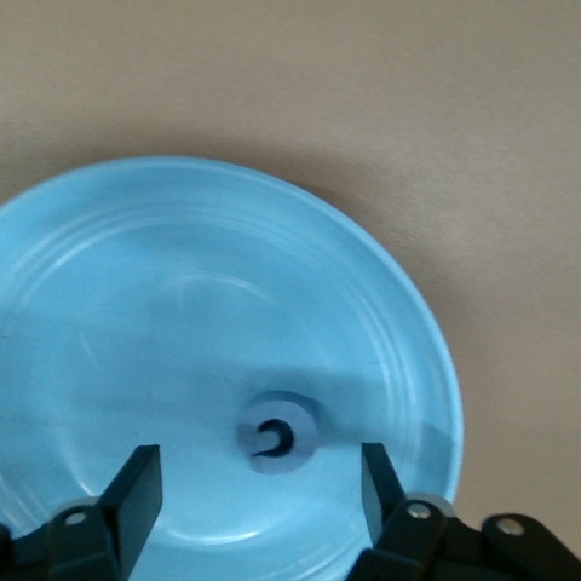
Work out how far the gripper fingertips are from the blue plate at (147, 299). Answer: 3 in
